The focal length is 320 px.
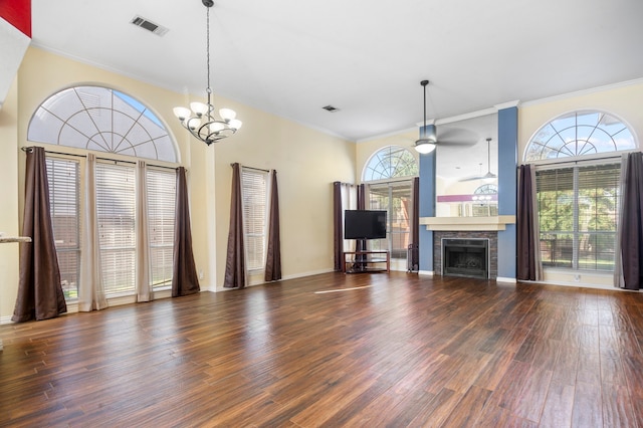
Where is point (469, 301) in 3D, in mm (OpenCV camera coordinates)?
(2205, 1308, 4750)

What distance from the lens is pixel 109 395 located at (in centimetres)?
221

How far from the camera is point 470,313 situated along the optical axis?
411 cm

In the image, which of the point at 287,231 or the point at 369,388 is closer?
the point at 369,388

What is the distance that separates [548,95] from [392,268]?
16.1 ft

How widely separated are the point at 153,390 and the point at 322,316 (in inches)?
84.9

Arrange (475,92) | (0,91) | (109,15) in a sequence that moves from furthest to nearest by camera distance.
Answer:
(475,92), (109,15), (0,91)

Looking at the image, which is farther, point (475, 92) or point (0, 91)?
point (475, 92)

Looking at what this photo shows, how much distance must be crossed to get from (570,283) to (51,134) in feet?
28.6

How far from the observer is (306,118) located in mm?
7184

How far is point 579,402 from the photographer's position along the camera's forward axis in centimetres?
207

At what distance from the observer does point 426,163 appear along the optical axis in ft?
24.5

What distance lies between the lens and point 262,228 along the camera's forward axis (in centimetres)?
661

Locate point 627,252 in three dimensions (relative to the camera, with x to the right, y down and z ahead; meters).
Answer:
(5.12, 0.65, 5.34)

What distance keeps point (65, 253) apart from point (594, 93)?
8945 mm

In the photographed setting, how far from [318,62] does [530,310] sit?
4.53 metres

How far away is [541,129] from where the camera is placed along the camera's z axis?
6.29 meters

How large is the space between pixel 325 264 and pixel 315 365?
5.39 meters

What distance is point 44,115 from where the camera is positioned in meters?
4.25

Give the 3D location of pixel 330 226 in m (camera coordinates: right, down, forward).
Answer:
(0.22, 0.32, 8.20)

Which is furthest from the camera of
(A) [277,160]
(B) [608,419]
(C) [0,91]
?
(A) [277,160]

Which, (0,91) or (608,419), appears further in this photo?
(0,91)

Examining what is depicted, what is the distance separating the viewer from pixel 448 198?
719 centimetres
